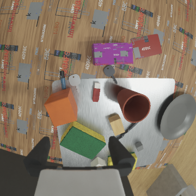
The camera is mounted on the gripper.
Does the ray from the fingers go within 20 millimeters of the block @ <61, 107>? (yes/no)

No

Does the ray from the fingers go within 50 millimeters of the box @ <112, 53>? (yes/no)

No

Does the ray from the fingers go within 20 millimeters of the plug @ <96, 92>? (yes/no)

No

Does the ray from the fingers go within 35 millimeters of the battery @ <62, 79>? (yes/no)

No

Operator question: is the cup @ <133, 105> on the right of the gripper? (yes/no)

Yes

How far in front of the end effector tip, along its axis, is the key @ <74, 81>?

7.4 inches along the approach axis.

